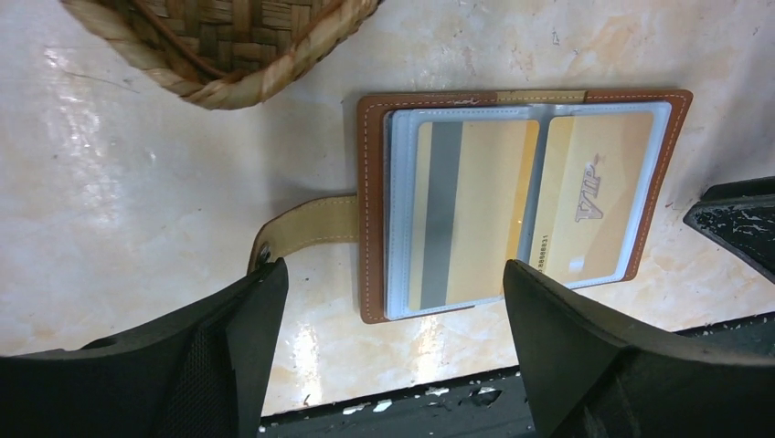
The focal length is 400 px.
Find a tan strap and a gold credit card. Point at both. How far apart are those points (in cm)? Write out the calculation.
Tan strap: at (321, 223), depth ~ 16.3 cm
Gold credit card: at (596, 143), depth ~ 17.5 cm
Difference in the image plane ~ 12.5 cm
Depth difference = 17.5 - 16.3 = 1.2 cm
Straight-line distance = sqrt(difference in the image plane**2 + depth difference**2) = sqrt(12.5**2 + 1.2**2) = 12.6 cm
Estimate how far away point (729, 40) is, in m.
0.184
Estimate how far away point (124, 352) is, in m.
0.063
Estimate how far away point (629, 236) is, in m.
0.204
